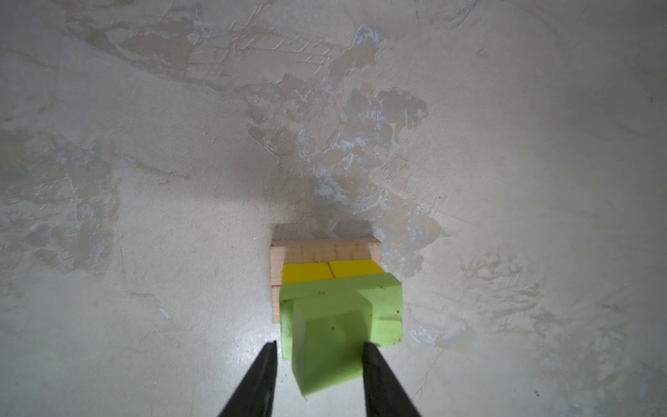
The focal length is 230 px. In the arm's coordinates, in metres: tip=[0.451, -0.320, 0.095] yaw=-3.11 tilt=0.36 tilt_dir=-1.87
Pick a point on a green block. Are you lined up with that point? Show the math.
Green block: pixel (332, 325)
Spot straight below the gripper: (318, 336)
Offset right in the image ~ 0.005 m
Offset up in the image ~ 0.007 m
Image right, in the arm's axes = (cos(yaw), sin(yaw)) = (cos(-3.11), sin(-3.11)) = (-1.000, -0.032)
Image up, in the arm's axes = (-sin(yaw), cos(yaw)) = (0.032, -1.000)
Move = offset right * image right + offset up * image up = 0.005 * (-1.000, -0.032) + 0.007 * (0.032, -1.000) = (-0.005, -0.007) m
New position = tip + move = (0.451, -0.320) + (-0.005, -0.007) = (0.446, -0.327) m
Length of the move = sqrt((-0.005)**2 + (-0.007)**2) = 0.009 m
Lined up (within 0.02 m)? 0.009 < 0.02, so yes
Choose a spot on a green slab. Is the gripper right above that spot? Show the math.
Green slab: pixel (380, 288)
Spot straight below the gripper: (318, 336)
Offset right in the image ~ 0.032 m
Offset up in the image ~ 0.010 m
Image right, in the arm's axes = (cos(yaw), sin(yaw)) = (cos(-3.11), sin(-3.11)) = (-1.000, -0.032)
Image up, in the arm's axes = (-sin(yaw), cos(yaw)) = (0.032, -1.000)
Move = offset right * image right + offset up * image up = 0.032 * (-1.000, -0.032) + 0.010 * (0.032, -1.000) = (-0.032, -0.011) m
New position = tip + move = (0.451, -0.320) + (-0.032, -0.011) = (0.419, -0.331) m
Length of the move = sqrt((-0.032)**2 + (-0.011)**2) = 0.034 m
Lined up (within 0.02 m)? 0.034 >= 0.02, so no
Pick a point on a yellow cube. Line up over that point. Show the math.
Yellow cube: pixel (344, 268)
Spot straight below the gripper: (318, 336)
Offset right in the image ~ 0.021 m
Offset up in the image ~ 0.007 m
Image right, in the arm's axes = (cos(yaw), sin(yaw)) = (cos(-3.11), sin(-3.11)) = (-1.000, -0.032)
Image up, in the arm's axes = (-sin(yaw), cos(yaw)) = (0.032, -1.000)
Move = offset right * image right + offset up * image up = 0.021 * (-1.000, -0.032) + 0.007 * (0.032, -1.000) = (-0.021, -0.008) m
New position = tip + move = (0.451, -0.320) + (-0.021, -0.008) = (0.430, -0.328) m
Length of the move = sqrt((-0.021)**2 + (-0.008)**2) = 0.022 m
Lined up before moving (within 0.02 m)? 0.022 >= 0.02, so no
